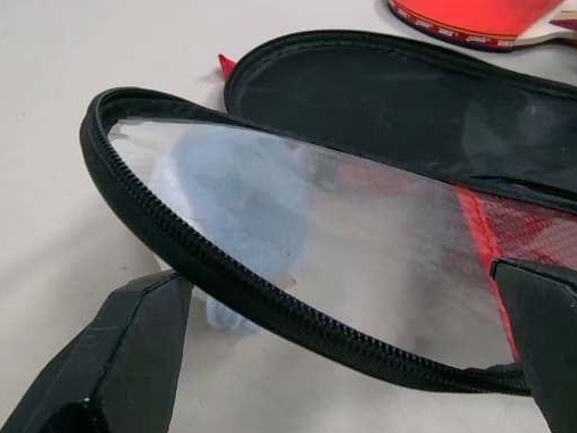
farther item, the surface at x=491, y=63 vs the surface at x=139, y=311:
surface at x=491, y=63
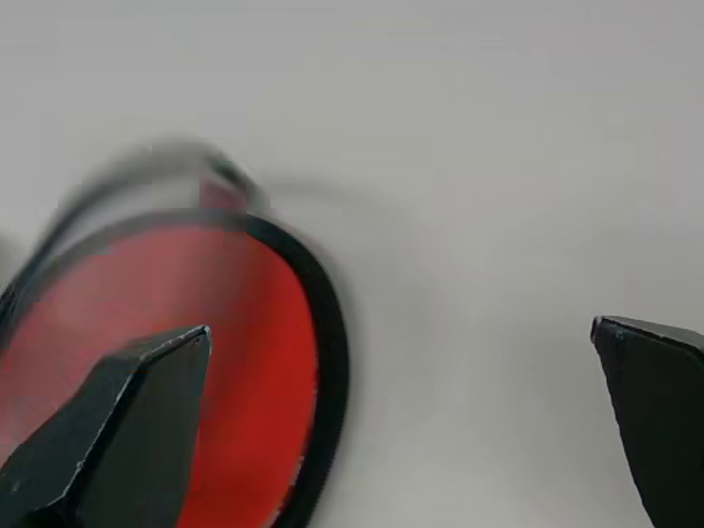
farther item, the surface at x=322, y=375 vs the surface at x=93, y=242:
surface at x=93, y=242
